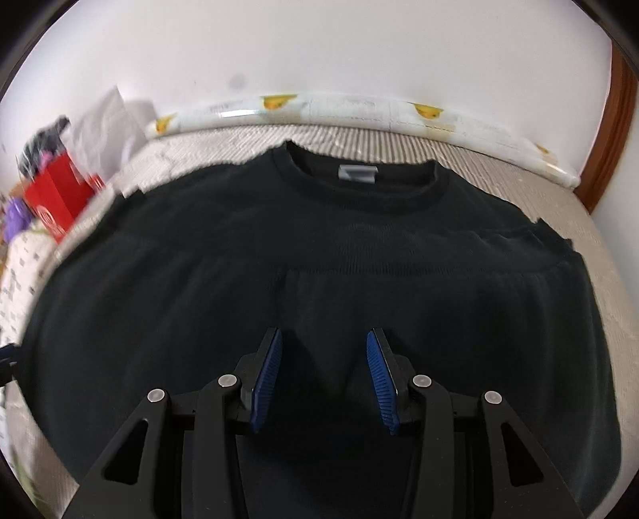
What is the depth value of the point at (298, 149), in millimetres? 238 millimetres
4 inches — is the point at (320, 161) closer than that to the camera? No
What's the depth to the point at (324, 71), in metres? 0.311 metres
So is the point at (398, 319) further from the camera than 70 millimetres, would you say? Yes
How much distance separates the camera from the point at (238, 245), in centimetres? 15.2 centimetres
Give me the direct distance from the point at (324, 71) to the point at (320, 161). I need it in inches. 9.4 inches
